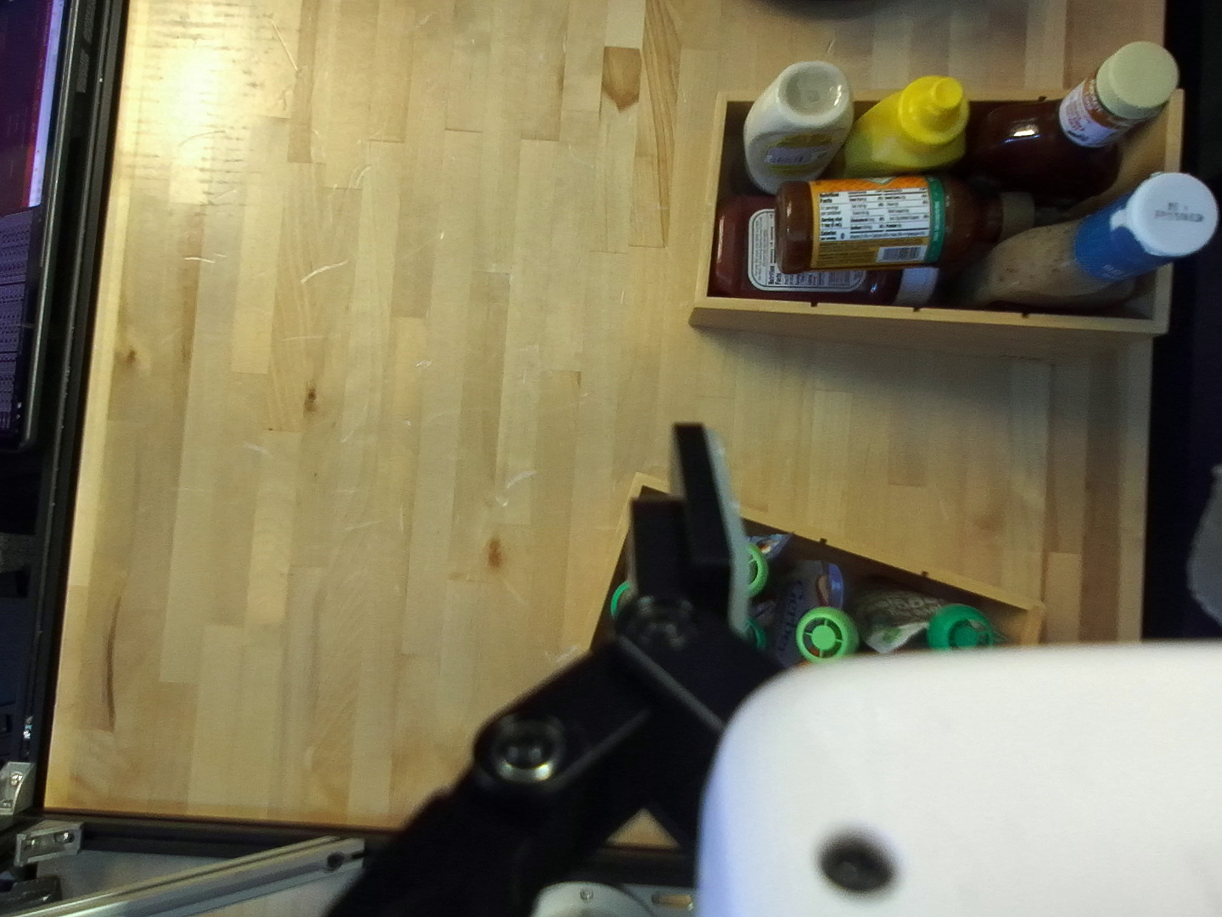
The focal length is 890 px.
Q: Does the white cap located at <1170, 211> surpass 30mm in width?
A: yes
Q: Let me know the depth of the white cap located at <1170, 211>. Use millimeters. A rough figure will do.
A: about 427mm
